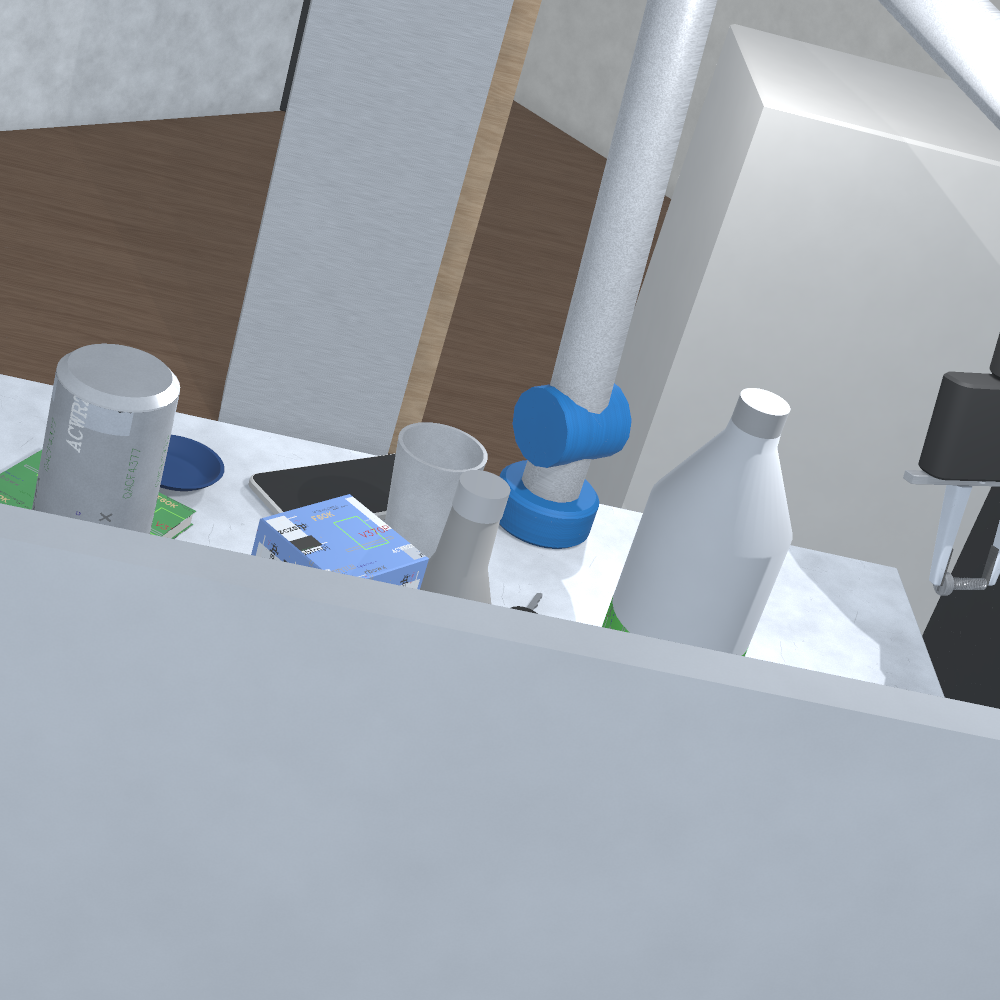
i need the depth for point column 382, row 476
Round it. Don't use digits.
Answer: One hundred fifty-four centimetres
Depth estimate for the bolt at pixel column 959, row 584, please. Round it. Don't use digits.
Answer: One hundred twenty-five centimetres
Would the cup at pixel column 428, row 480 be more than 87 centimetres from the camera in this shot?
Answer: Yep
